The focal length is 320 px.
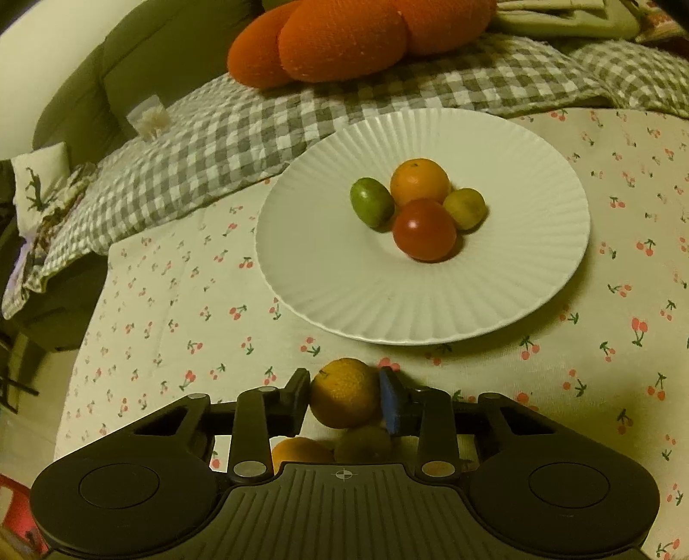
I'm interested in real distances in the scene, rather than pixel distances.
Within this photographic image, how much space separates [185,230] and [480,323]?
335mm

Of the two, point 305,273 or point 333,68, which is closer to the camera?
point 305,273

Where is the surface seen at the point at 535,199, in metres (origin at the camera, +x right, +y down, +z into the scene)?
(0.120, -0.063, 0.171)

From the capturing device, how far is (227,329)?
0.758ft

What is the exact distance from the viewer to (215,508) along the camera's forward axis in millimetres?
45

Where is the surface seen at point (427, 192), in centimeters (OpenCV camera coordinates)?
(5.2, -6.7, 19.3)

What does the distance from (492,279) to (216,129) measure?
0.346 metres

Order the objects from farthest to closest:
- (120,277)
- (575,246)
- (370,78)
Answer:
(120,277)
(370,78)
(575,246)

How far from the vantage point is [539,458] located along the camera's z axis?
0.178 feet

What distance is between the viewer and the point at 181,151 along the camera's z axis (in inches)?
13.38

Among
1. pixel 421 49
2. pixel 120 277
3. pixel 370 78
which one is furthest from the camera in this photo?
pixel 120 277

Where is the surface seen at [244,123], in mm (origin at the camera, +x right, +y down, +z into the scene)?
(-116, -198, 315)

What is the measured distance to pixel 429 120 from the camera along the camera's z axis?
23.1 cm

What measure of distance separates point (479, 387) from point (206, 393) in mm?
177

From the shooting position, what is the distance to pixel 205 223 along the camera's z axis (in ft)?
1.078

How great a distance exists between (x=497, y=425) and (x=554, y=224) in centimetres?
13.6

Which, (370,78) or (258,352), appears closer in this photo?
(258,352)

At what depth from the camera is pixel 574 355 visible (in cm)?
13.6

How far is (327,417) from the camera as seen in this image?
5.01 inches

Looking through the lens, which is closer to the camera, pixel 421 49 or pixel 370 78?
pixel 421 49

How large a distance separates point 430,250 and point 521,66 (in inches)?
10.50

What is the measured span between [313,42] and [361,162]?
0.137 meters

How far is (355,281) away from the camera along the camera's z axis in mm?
185
